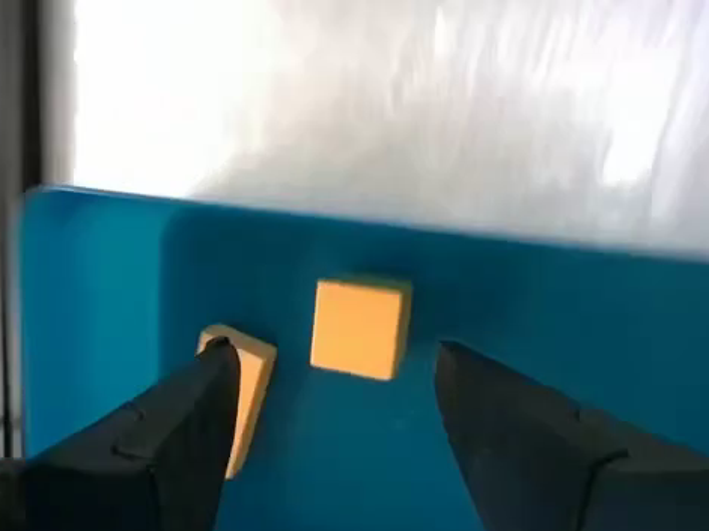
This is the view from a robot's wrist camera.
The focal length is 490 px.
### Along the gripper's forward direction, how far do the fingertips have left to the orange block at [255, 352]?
9.9 cm or so.

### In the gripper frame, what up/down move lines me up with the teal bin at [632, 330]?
The TCP, moving up or down in gripper coordinates to center on the teal bin at [632, 330], needs to go 2.8 cm down.

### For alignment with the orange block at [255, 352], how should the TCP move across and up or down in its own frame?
Move the gripper 2.9 cm to the left and 5.3 cm down.

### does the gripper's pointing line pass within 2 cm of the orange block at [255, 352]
no

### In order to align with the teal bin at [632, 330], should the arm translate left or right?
Hmm, right.

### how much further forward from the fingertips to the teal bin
About 7.1 cm, forward only.

